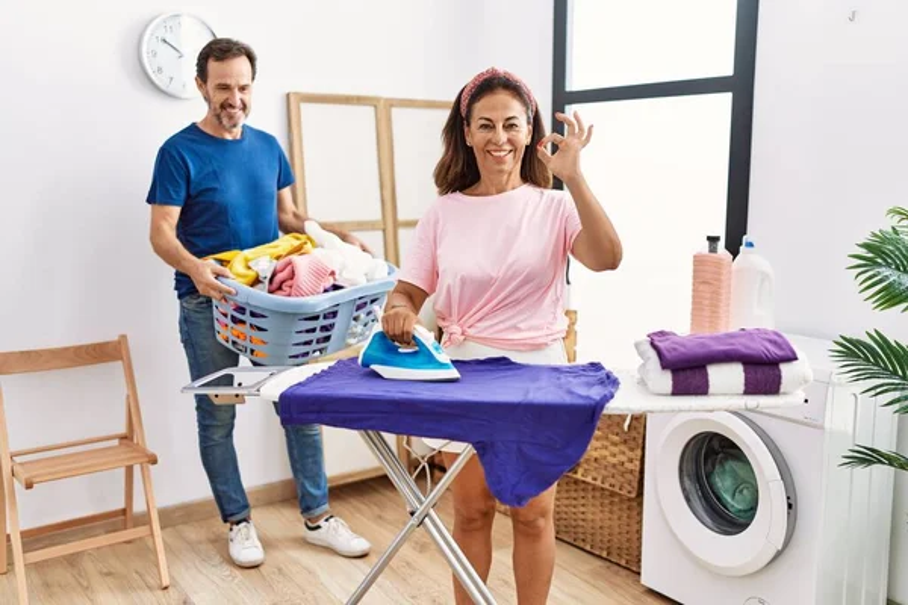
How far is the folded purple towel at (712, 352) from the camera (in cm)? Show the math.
Edge pixels: (653, 350), (793, 346)
Real size ≈ 25.2 cm
Size in pixels = √((793 − 653)² + (350 − 346)²) = 140 px
Focal length ≈ 830 px
Depth = focal length × real size / size in pixels = 830 × 25.2 / 140 = 149.4 cm
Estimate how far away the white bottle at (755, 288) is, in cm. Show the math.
Edge pixels: (749, 236), (749, 327)
Real size ≈ 25.9 cm
Size in pixels = 327 − 236 = 91 px
Depth = focal length × real size / size in pixels = 830 × 25.9 / 91 = 236.2 cm
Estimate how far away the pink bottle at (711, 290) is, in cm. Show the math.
Edge pixels: (713, 235), (709, 333)
Real size ≈ 28.6 cm
Size in pixels = √((713 − 709)² + (333 − 235)²) = 98 px
Depth = focal length × real size / size in pixels = 830 × 28.6 / 98 = 242.2 cm
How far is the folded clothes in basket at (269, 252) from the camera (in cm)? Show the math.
Edge pixels: (228, 271), (314, 246)
Real size ≈ 24.0 cm
Size in pixels = √((314 − 228)² + (271 − 246)²) = 90 px
Depth = focal length × real size / size in pixels = 830 × 24.0 / 90 = 221.3 cm
